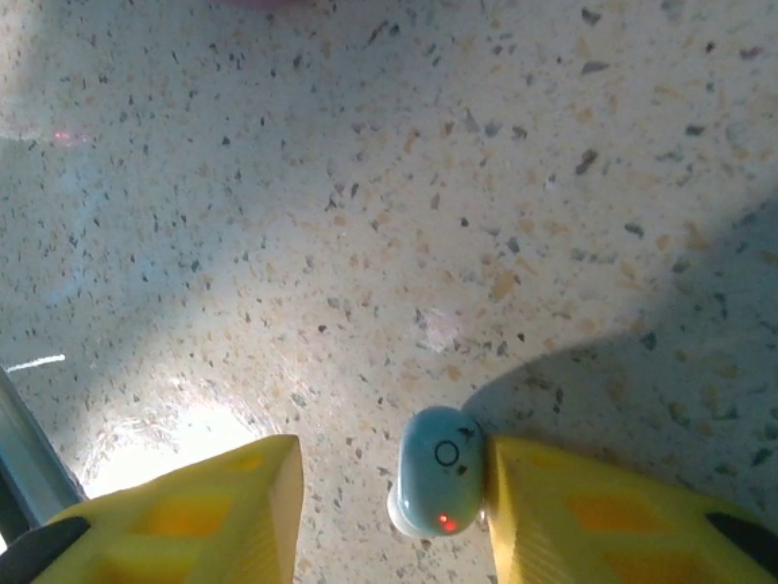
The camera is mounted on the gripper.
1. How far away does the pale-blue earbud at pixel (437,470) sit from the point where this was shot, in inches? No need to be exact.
Around 3 in.
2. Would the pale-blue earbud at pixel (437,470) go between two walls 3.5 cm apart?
yes
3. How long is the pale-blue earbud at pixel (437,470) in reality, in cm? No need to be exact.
Somewhere around 2 cm.
